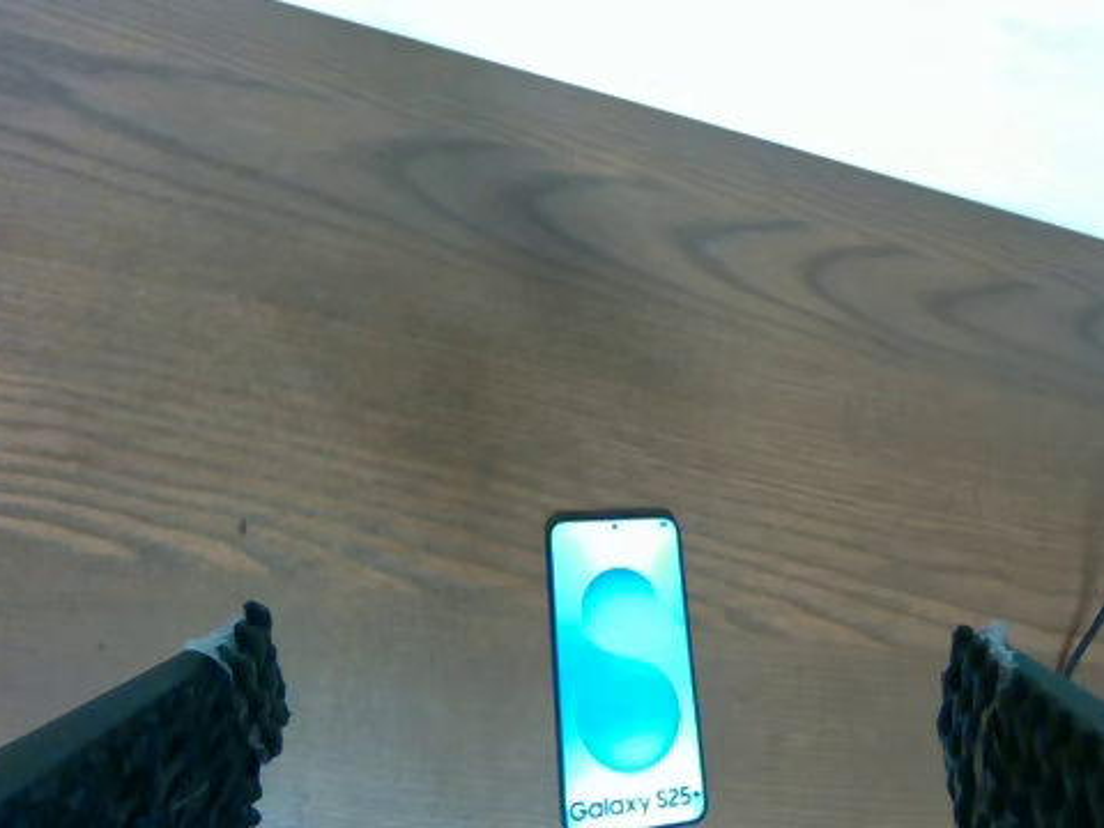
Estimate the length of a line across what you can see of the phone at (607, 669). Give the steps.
Real size ≈ 7.4 cm
Opposite edges: (555, 673), (693, 665)
Size in the image = sqrt((693 - 555)^2 + (673 - 665)^2) = 138 px
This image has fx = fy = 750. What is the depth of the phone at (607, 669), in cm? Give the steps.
Depth = focal length * real size / size in the image = 750 * 7.4 / 138 = 40.2 cm
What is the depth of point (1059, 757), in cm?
7.8
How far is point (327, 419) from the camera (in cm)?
39.6
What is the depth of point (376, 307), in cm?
42.3
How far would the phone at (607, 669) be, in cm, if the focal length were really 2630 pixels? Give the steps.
Depth = focal length * real size / size in the image = 2630 * 7.4 / 138 = 141.0 cm
